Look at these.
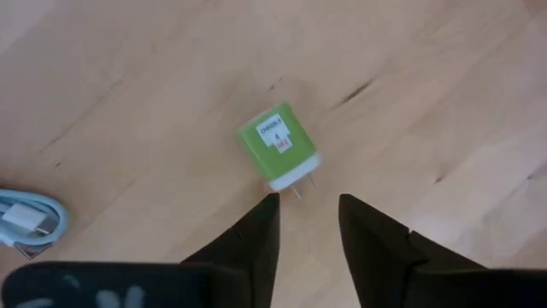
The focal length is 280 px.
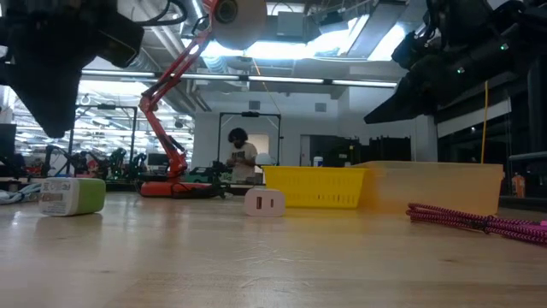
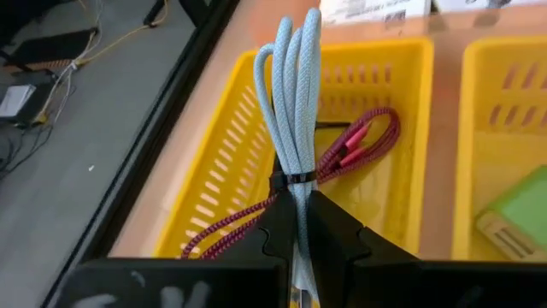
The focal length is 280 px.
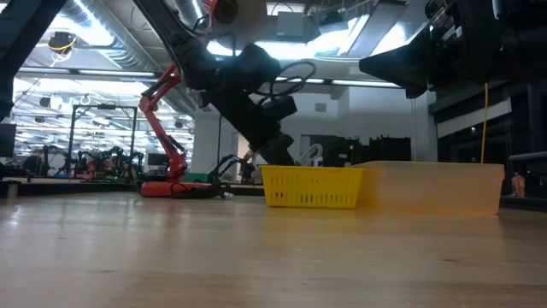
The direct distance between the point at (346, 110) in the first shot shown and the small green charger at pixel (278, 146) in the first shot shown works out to 0.060 m.
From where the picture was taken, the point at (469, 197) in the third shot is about 0.095 m away.
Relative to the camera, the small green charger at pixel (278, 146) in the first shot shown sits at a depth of 0.132 m.
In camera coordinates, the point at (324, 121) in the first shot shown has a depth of 0.167 m.
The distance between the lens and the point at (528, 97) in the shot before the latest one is 0.133 m.
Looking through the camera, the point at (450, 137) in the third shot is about 0.156 m away.
